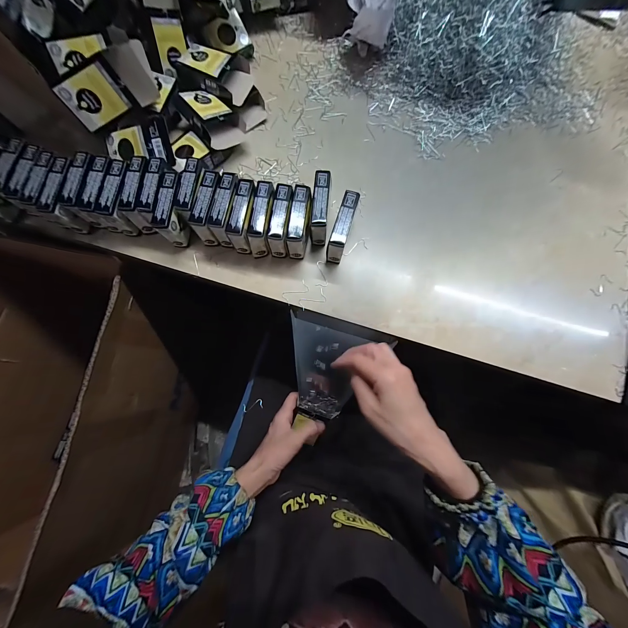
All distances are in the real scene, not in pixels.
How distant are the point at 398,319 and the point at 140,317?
42.2cm

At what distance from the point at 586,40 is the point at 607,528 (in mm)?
857

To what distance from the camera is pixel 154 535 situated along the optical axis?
0.960 ft

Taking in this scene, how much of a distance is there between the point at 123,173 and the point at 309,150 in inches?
9.73

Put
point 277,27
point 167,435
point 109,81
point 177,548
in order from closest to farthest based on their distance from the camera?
point 177,548 → point 109,81 → point 277,27 → point 167,435

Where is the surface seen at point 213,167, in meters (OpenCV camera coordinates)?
(-0.143, -0.209, 0.375)

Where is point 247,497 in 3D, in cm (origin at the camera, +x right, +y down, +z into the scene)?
(-8.3, 23.0, 33.0)

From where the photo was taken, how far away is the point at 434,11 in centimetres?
36.4

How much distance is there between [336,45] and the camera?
0.432 meters

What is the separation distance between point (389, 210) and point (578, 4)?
345mm

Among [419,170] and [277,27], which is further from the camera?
[277,27]

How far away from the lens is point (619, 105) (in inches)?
16.82

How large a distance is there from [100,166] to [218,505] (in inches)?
16.66

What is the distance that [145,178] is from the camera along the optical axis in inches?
12.35

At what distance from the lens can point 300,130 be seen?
401 mm

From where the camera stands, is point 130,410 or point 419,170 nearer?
point 419,170

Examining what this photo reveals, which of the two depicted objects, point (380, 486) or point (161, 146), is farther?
point (380, 486)

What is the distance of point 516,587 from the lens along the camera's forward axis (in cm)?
23.7

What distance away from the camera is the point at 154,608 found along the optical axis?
0.254m

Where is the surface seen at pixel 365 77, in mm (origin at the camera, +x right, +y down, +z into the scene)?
(82, -379, 423)

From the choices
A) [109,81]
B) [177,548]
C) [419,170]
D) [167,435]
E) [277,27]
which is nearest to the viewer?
[177,548]

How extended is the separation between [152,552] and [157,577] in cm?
2.3

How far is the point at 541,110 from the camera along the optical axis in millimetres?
420
